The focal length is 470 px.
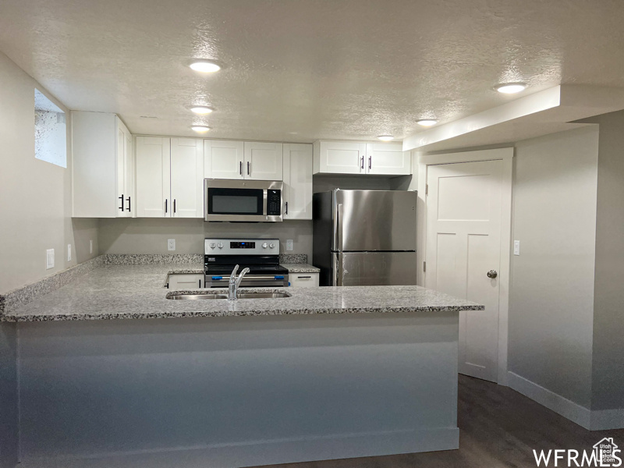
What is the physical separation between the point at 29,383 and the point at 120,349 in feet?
1.49

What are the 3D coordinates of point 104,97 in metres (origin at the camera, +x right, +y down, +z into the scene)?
(-1.31, -0.86, 2.95)

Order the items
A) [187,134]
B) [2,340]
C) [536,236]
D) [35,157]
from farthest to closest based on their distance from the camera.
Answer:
[187,134] > [536,236] > [35,157] > [2,340]

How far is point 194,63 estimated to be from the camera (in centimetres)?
225

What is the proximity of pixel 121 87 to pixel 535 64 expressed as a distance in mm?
2210

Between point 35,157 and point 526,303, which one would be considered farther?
point 526,303

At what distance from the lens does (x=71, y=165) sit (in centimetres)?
335

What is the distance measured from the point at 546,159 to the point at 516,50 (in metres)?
1.75

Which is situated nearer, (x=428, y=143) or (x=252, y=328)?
(x=252, y=328)

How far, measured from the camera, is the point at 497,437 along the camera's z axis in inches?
115

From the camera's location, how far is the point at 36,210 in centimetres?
261

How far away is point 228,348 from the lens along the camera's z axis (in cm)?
253

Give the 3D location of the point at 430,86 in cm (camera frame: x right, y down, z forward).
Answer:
(66, -82, 260)

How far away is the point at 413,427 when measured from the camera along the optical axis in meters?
2.76

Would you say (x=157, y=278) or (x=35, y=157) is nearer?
(x=35, y=157)

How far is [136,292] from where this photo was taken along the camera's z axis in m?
2.86

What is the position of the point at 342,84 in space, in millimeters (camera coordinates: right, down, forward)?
(170, -824, 2582)

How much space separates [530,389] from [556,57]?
2575mm

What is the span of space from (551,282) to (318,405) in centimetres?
198

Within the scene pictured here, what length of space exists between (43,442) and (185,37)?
208 cm

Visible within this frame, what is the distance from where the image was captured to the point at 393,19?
1724 millimetres

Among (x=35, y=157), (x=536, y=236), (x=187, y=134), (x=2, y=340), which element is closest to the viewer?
(x=2, y=340)

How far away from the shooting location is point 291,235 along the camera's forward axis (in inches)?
197
